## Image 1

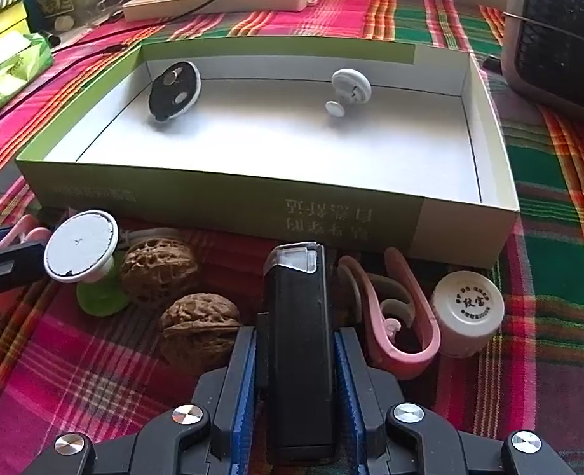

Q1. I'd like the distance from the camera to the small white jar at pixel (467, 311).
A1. around 119 mm

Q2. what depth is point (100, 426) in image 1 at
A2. around 118 mm

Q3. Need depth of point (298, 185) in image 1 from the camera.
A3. around 139 mm

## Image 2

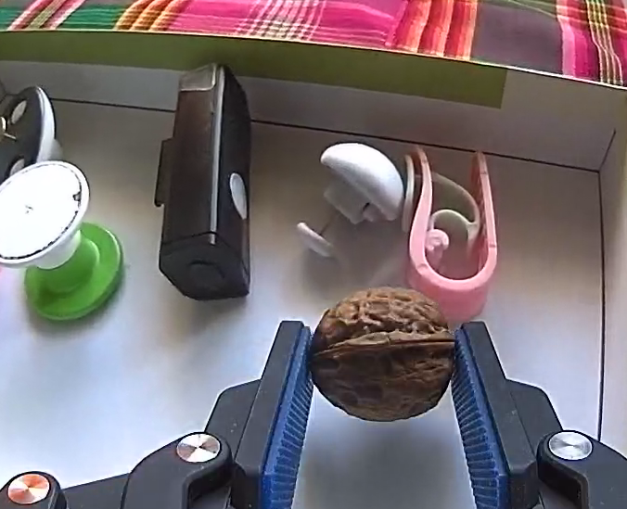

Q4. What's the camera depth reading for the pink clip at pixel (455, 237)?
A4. around 140 mm

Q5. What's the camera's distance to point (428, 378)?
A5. around 109 mm

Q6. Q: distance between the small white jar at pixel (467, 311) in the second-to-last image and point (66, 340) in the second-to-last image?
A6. around 156 mm

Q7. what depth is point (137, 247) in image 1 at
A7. around 140 mm

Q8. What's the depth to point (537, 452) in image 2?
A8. around 78 mm

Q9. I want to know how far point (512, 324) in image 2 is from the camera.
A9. around 140 mm

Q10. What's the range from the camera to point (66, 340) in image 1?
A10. around 141 mm

